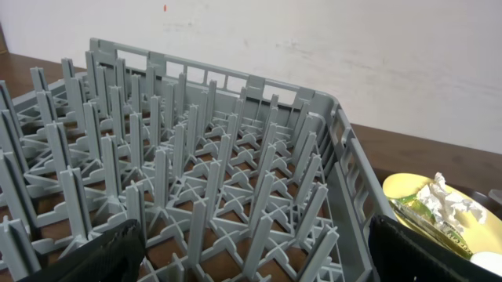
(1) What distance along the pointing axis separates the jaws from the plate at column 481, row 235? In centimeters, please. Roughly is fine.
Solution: approx. 20 centimeters
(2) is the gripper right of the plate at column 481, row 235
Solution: nope
